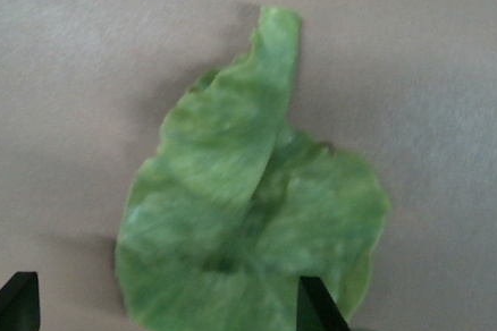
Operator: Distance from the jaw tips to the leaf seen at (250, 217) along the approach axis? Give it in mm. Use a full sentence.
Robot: Depth-wise, along the approach, the leaf seen at (250, 217) lies in front of the fingers by 17 millimeters.
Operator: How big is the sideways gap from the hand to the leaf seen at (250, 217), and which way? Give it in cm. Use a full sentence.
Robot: Lining my fingers up with the leaf seen at (250, 217) takes a sideways move of 3.2 centimeters right.
